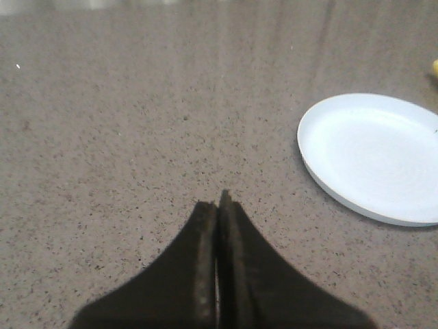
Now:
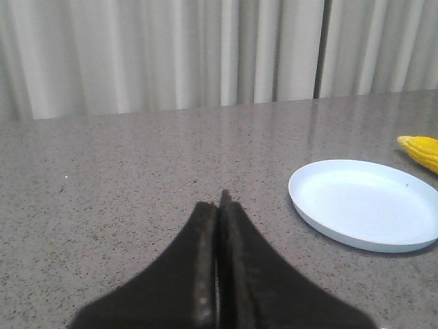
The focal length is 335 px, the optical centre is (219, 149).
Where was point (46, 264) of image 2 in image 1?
[13, 233]
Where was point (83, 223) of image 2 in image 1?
[54, 176]
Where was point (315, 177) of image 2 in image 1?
[329, 116]
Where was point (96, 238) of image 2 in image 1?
[69, 199]
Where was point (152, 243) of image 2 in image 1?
[136, 207]
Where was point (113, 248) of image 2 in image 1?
[91, 213]
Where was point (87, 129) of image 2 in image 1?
[53, 33]
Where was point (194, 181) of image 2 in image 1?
[185, 119]
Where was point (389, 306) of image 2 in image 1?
[403, 297]
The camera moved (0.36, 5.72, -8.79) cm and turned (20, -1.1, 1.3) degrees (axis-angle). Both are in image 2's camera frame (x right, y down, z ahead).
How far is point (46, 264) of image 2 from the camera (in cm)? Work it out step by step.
In image 1: (13, 233)
Lens distortion: small
Without the rotation = (13, 233) rotated by (-20, 1.1, -1.3) degrees = (-9, 379)
Shift in y = 379 - 264 = 115 px
Pixels from centre = 379 - 149 = 230 px
Depth = (focal length · move down - pixels from centre · move ahead) / shift = (335 · 5.72 - 230 · (-8.79)) / 115 = (1916.2 - (-2021.7)) / 115 = 3937.9 / 115 = 34.2 cm
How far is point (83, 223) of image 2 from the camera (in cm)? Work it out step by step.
In image 1: (54, 176)
Lens distortion: small
Without the rotation = (54, 176) rotated by (-20, 1.1, -1.3) degrees = (48, 306)
Shift in y = 306 - 223 = 83 px
Pixels from centre = 306 - 149 = 157 px
Depth = (focal length · move down - pixels from centre · move ahead) / shift = (335 · 5.72 - 157 · (-8.79)) / 83 = (1916.2 - (-1380.03)) / 83 = 3296.23 / 83 = 39.7 cm
